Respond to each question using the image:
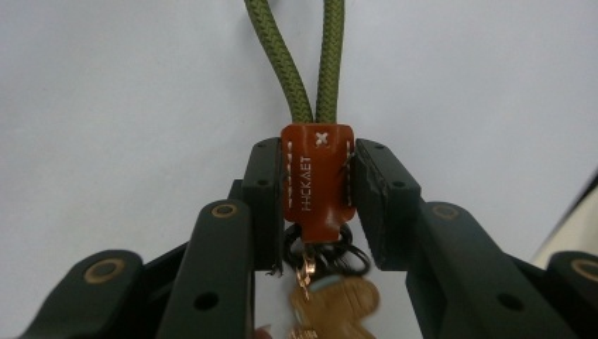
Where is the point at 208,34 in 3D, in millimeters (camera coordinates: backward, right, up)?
(-119, -36, 53)

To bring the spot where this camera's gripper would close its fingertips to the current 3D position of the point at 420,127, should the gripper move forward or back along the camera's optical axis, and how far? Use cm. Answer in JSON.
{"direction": "forward", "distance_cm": 2.9}

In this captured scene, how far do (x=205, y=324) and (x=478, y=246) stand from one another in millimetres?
55

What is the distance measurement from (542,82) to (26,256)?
23.3cm

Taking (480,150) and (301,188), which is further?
(480,150)

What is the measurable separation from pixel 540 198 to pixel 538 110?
0.141 feet

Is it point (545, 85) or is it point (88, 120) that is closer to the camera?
point (88, 120)

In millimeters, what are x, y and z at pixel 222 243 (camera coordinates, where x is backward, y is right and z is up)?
(-64, -16, -15)

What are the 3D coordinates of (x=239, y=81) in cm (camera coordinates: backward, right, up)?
(-12.2, -2.4, 3.5)

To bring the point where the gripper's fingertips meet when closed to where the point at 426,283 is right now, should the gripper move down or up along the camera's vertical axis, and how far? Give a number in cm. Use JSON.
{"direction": "down", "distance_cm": 3.1}

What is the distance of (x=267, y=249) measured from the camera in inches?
3.14

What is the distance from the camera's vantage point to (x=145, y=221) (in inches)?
4.67

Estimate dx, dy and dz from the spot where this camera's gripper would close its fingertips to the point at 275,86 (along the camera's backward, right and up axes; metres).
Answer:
(-0.017, -0.014, 0.029)

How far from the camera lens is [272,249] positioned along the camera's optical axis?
0.08 m

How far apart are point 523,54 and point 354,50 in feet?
0.28

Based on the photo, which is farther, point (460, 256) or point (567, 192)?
point (567, 192)

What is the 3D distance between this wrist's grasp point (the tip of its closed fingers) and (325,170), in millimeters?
13

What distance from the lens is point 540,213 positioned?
0.494 feet

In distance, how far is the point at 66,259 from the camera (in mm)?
114

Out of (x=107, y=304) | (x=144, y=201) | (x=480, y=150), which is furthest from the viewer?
(x=480, y=150)

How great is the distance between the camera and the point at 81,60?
112 mm

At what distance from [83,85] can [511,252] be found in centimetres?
20.0

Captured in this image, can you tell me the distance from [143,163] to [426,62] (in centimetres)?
12.6

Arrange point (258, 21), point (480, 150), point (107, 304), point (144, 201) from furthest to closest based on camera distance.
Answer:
point (480, 150) > point (144, 201) > point (258, 21) > point (107, 304)

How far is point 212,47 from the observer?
0.392 ft

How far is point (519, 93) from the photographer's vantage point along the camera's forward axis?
5.69 inches

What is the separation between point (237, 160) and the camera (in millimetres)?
124
